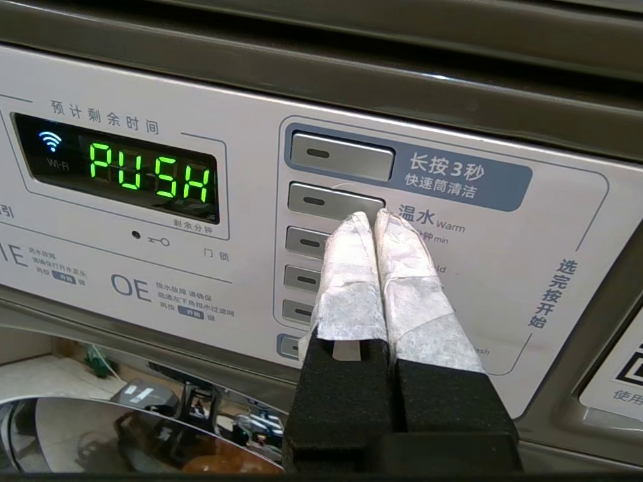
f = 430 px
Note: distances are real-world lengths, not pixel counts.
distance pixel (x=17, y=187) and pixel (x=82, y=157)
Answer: 3.5 cm
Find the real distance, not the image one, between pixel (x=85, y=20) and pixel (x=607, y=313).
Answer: 16.6 cm
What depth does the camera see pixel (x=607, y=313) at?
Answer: 13.0 cm
